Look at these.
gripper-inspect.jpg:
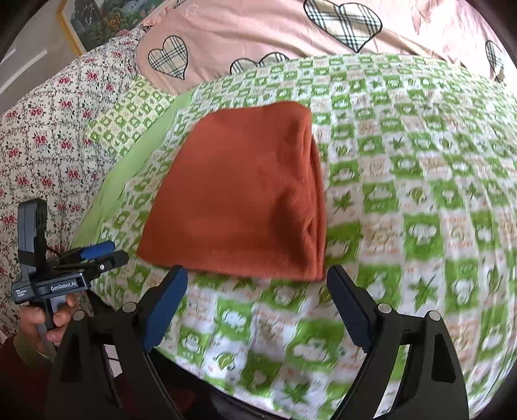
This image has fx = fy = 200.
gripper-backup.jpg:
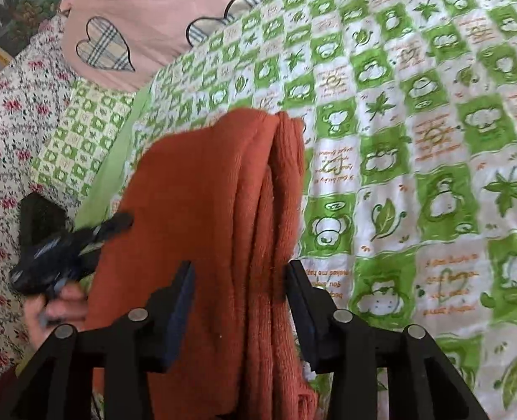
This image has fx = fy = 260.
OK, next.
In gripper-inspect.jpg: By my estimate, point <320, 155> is 10.2 inches from the camera.
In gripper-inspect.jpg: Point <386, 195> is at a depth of 6.6 inches.
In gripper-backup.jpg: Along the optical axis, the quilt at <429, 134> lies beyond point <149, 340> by 2.7 inches.
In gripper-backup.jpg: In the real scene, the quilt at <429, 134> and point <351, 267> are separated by 4.1 inches, point to point.
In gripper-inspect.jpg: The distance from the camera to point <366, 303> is 2.8 inches.
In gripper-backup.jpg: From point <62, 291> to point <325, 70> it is 14.3 inches.
